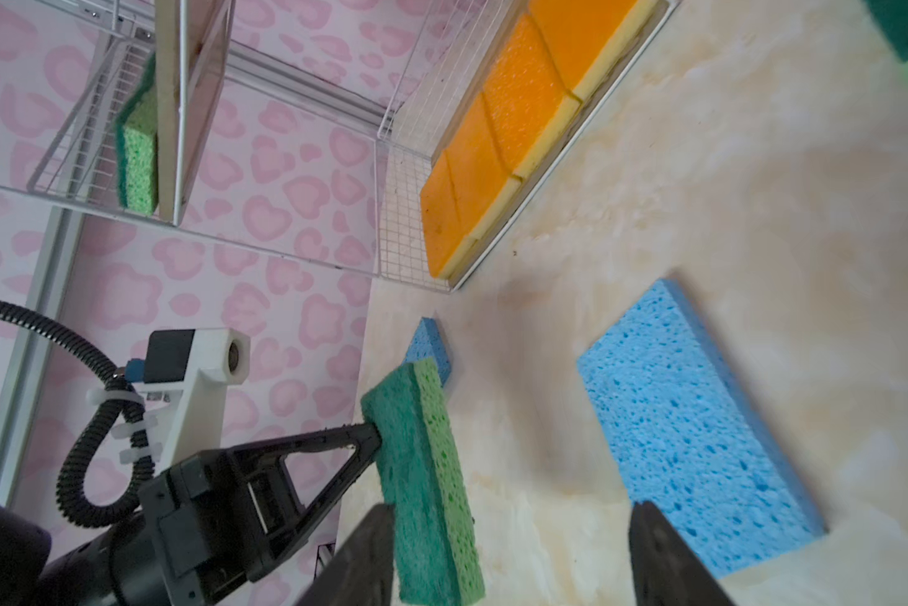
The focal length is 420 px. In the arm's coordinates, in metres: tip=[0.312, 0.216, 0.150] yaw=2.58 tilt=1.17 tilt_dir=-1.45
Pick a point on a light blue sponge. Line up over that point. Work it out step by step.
Light blue sponge: at (689, 417)
Where the gripper would land: (772, 490)
Error right in the picture: about -0.032 m
Error up in the picture: about 0.026 m
Picture right, in the arm's axes = (cos(yaw), sin(yaw)) = (cos(2.58), sin(2.58)) = (-0.846, 0.533)
Picture up, in the arm's axes = (-sin(yaw), cos(yaw)) = (-0.533, -0.846)
Move = error right * picture right + error up * picture up = -0.032 * (-0.846, 0.533) + 0.026 * (-0.533, -0.846) = (0.013, -0.039) m
New position = tip + move = (0.312, 0.216) + (0.013, -0.039) = (0.325, 0.177) m
Distance to move = sqrt(0.013^2 + (-0.039)^2) = 0.041 m
Lined up to begin with (within 0.02 m)? 0.041 >= 0.02, so no
